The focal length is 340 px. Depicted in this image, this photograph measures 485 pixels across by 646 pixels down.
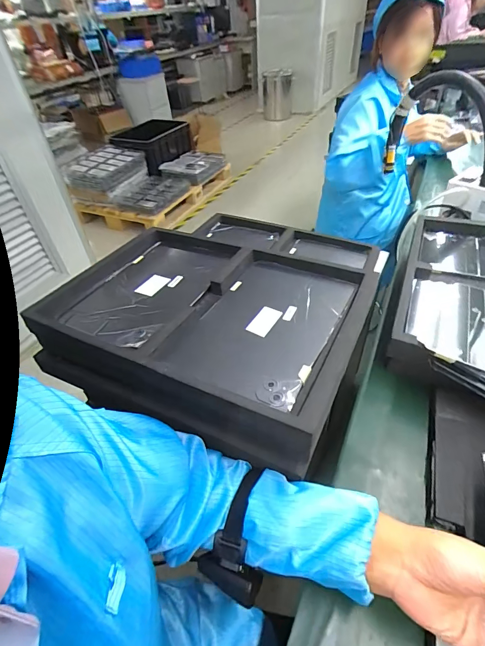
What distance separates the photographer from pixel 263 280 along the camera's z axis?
0.540m

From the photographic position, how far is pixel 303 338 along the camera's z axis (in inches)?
17.06

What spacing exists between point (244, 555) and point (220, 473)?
8.2 cm

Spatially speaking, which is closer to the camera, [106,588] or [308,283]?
[106,588]

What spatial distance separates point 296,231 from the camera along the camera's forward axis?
0.823 metres

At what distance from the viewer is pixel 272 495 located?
0.344 meters

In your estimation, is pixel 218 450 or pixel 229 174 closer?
pixel 218 450

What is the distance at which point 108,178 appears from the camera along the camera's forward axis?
2.024m

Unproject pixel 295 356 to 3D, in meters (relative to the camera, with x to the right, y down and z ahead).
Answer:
(0.064, 0.040, 0.407)

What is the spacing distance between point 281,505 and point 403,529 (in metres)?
0.111

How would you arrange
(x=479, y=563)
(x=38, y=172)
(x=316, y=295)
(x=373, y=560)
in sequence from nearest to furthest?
(x=479, y=563)
(x=373, y=560)
(x=316, y=295)
(x=38, y=172)

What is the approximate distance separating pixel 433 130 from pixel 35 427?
45.79 inches

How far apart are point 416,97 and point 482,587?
0.909 meters

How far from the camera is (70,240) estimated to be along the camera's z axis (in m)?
1.551

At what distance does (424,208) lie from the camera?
2.720 ft

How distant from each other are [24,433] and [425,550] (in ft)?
1.086

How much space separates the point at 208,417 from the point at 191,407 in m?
0.022

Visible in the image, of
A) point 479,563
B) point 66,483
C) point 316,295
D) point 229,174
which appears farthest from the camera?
point 229,174

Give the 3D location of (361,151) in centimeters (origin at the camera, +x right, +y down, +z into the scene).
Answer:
(35.9, -51.8, 103.5)

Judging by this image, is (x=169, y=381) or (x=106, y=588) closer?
(x=106, y=588)

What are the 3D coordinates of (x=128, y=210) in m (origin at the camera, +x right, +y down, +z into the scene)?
(-0.691, -0.682, 2.072)

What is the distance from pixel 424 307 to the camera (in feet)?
4.447

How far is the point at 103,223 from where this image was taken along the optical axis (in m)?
2.253
